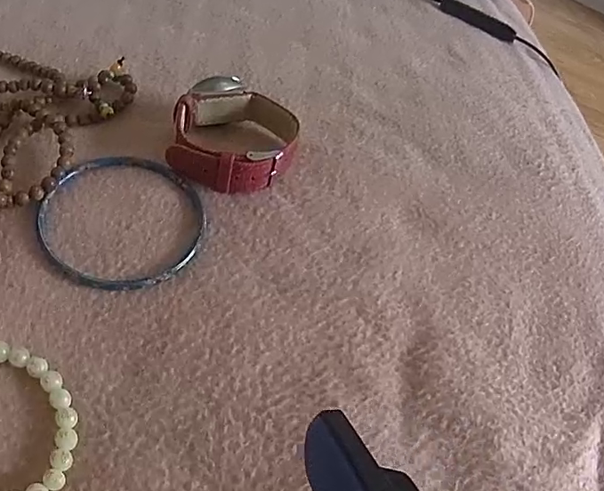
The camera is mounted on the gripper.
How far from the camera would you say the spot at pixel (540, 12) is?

143.3 centimetres

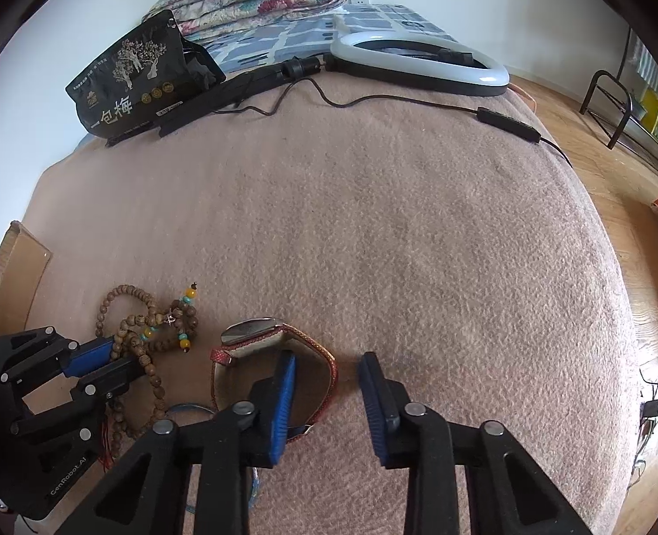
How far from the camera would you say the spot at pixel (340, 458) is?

10.1 centimetres

